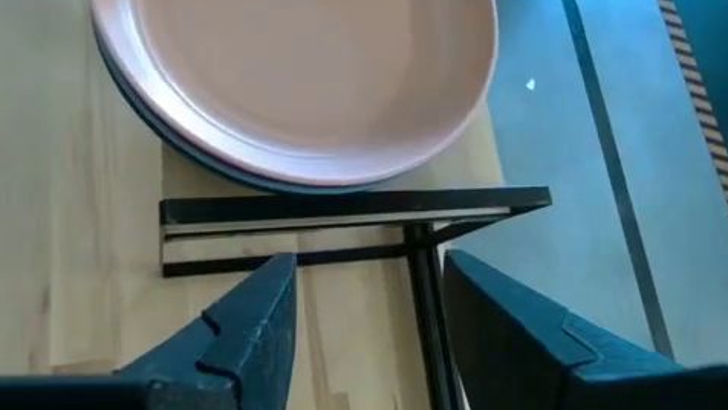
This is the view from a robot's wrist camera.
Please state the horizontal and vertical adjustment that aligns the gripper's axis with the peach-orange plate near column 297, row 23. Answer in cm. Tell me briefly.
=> Move the gripper 2.6 cm left and 4.5 cm up.
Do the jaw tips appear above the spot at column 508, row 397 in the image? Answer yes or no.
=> Yes.
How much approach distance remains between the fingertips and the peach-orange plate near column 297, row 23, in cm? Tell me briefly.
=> 17.4 cm.
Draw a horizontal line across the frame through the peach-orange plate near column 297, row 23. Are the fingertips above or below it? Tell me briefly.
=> In the frame, the fingertips are below the peach-orange plate near column 297, row 23.
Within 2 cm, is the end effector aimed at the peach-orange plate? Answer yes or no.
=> no
